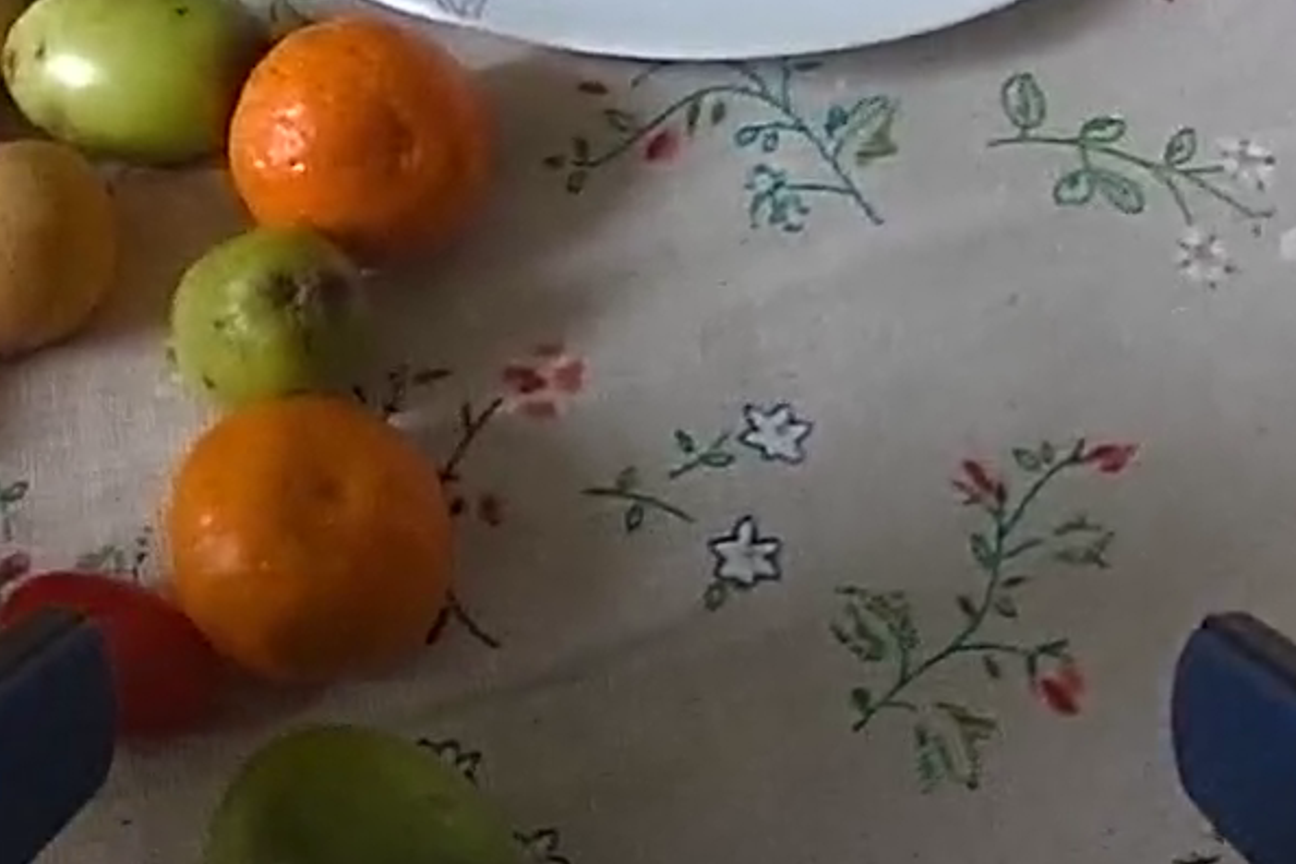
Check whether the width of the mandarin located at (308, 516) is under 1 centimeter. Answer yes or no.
no
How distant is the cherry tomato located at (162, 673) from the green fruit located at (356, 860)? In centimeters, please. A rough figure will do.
approximately 4 centimeters
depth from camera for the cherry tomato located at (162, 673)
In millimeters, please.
approximately 171 millimeters
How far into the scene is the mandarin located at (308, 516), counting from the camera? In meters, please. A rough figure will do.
approximately 0.17 meters
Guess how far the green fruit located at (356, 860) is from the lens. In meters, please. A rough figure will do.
approximately 0.15 meters
